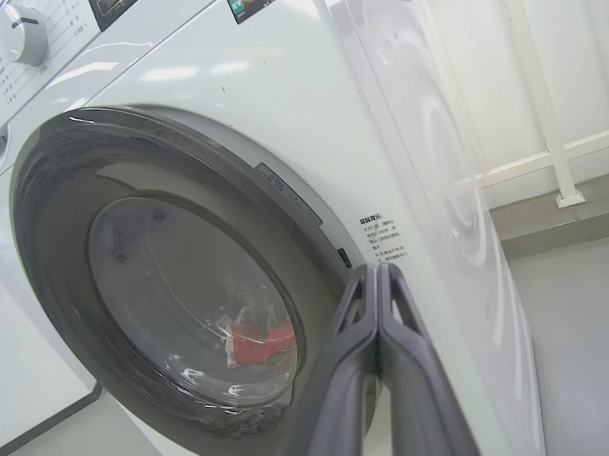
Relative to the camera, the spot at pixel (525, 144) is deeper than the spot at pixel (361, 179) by 0.823 m.
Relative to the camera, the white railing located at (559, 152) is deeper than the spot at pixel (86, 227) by 0.556 m.
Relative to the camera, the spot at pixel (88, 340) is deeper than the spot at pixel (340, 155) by 0.249 m.
